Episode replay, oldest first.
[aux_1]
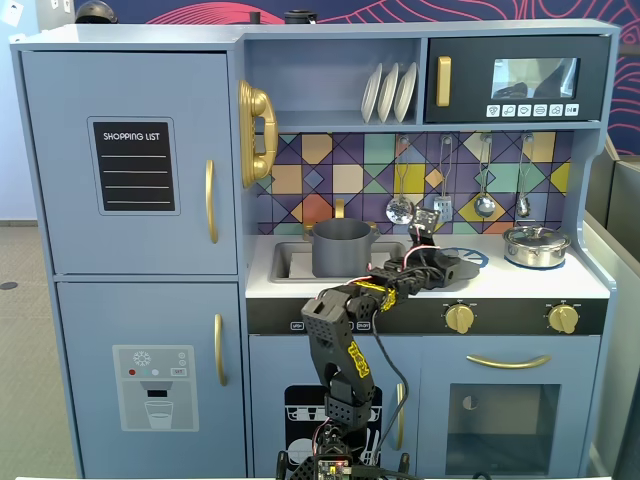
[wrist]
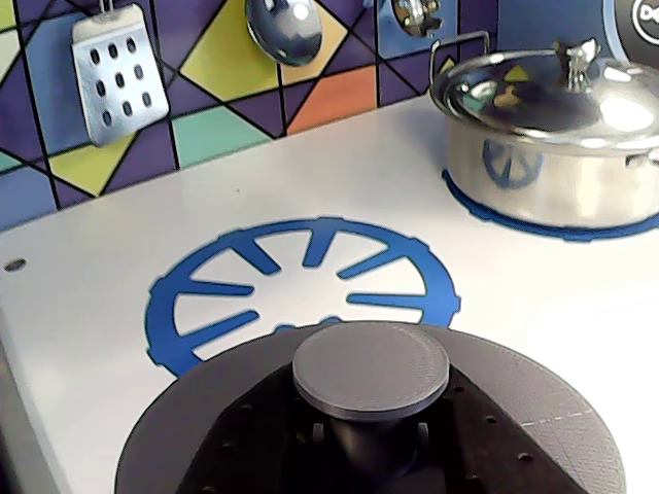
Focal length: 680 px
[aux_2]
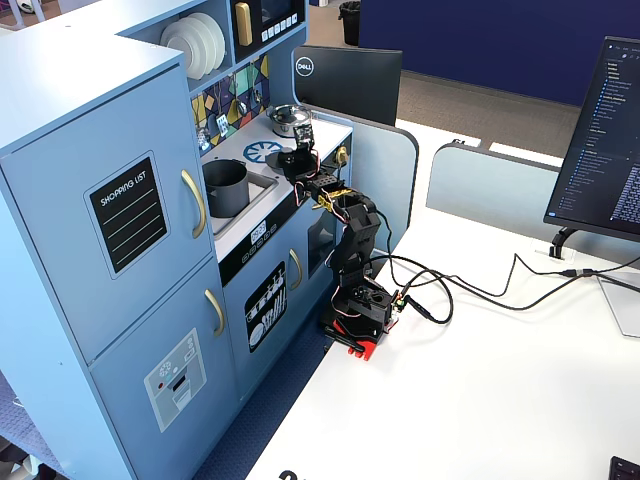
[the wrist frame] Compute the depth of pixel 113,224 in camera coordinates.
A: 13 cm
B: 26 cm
B

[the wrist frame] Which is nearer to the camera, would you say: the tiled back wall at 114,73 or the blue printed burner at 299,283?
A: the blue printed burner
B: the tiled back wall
A

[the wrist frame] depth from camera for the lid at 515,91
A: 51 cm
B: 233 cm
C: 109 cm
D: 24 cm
D

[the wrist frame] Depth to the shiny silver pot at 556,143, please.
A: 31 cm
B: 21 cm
B

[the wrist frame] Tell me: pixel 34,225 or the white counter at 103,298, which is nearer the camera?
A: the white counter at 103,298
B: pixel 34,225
A

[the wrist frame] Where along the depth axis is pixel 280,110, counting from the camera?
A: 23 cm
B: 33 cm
B

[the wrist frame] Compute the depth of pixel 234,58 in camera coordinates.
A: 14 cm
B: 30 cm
B

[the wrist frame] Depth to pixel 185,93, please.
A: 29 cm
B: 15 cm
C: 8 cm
A

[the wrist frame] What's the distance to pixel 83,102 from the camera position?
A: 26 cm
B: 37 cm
A

